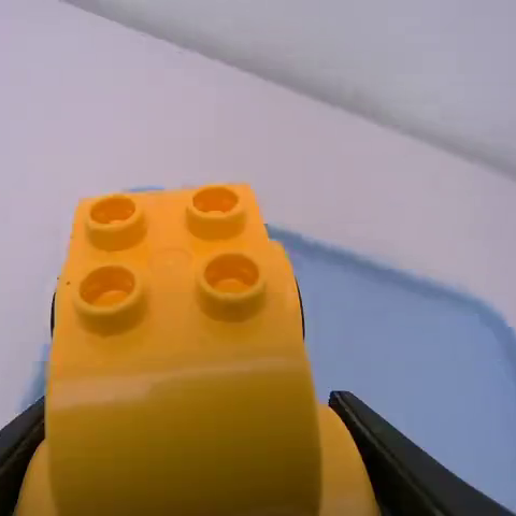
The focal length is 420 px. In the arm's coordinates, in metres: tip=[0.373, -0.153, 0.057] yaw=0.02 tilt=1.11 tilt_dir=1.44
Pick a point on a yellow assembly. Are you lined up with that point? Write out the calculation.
Yellow assembly: at (185, 413)
Spot straight below the gripper: (203, 417)
Error right in the picture ≈ -0.014 m
Error up in the picture ≈ -0.012 m
Picture right, in the arm's axes = (cos(yaw), sin(yaw)) = (cos(0.02), sin(0.02)) = (1.000, 0.020)
Picture up, in the arm's axes = (-sin(yaw), cos(yaw)) = (-0.020, 1.000)
Move = error right × picture right + error up × picture up = -0.014 × (1.000, 0.020) + (-0.012) × (-0.020, 1.000) = (-0.014, -0.012) m
Goal = tip + move = (0.373, -0.153) + (-0.014, -0.012) = (0.359, -0.165) m
Distance to move = √((-0.014)² + (-0.012)²) = 0.018 m
Lined up (within 0.02 m)? 0.018 < 0.02, so yes
